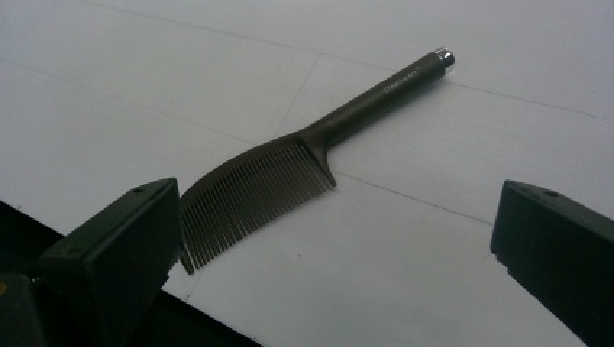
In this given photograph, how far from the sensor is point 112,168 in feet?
0.768

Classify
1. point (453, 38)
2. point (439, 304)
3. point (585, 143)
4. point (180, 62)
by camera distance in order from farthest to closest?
point (180, 62) > point (453, 38) > point (585, 143) > point (439, 304)

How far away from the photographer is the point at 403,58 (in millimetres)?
239

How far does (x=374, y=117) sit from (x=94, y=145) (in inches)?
8.47

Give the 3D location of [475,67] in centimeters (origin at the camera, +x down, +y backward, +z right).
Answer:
(-7.7, -22.6, 12.2)

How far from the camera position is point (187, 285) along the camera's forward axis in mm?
190

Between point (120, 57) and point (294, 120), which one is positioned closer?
point (294, 120)

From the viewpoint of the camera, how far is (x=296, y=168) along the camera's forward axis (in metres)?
0.206

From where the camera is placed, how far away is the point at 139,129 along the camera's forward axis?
0.808 feet

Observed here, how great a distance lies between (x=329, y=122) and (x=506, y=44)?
0.149 m

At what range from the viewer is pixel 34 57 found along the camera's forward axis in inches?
11.93

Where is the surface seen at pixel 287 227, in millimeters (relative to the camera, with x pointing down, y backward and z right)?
(34, -196, -12)

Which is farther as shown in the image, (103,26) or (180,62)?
(103,26)

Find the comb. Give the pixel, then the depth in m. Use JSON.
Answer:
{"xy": [290, 169], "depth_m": 0.206}

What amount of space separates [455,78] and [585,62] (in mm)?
86

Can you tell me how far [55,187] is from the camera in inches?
9.21

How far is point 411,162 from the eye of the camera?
20.3 centimetres

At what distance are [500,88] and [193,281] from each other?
23.9 cm
